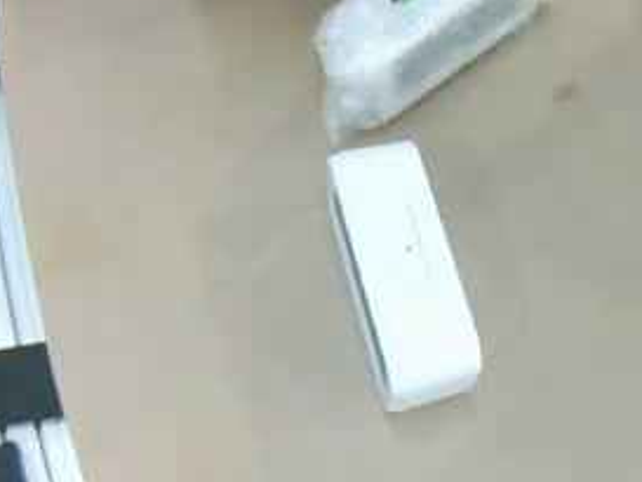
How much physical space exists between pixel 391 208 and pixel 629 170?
180mm

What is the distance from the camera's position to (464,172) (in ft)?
1.701

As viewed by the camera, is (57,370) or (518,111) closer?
(57,370)

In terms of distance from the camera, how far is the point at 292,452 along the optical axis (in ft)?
1.500

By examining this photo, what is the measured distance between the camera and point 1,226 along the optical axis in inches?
27.08

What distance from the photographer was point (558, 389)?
46.2 centimetres

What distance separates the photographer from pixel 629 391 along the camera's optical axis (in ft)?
1.506

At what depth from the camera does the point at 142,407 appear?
47.2 centimetres

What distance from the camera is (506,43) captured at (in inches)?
21.87

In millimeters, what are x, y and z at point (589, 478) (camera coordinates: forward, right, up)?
(441, 145, -131)

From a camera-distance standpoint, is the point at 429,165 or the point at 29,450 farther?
the point at 29,450

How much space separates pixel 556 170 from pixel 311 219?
15.4 centimetres

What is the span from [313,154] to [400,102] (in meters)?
0.062

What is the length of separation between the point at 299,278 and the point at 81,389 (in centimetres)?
14.3

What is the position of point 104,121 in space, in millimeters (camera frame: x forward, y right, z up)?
(546, -143, 78)

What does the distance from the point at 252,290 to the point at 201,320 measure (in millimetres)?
35

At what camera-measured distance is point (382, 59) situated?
1.529 feet

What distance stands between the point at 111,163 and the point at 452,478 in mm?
284

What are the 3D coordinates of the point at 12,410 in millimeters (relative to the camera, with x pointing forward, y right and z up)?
(610, -236, -123)

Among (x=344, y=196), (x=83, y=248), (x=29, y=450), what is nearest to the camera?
(x=344, y=196)

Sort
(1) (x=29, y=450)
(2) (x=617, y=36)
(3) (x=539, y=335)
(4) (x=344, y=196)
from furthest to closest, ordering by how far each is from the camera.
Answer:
(1) (x=29, y=450), (2) (x=617, y=36), (3) (x=539, y=335), (4) (x=344, y=196)

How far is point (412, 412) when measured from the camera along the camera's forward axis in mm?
462

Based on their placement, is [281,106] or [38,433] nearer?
[281,106]
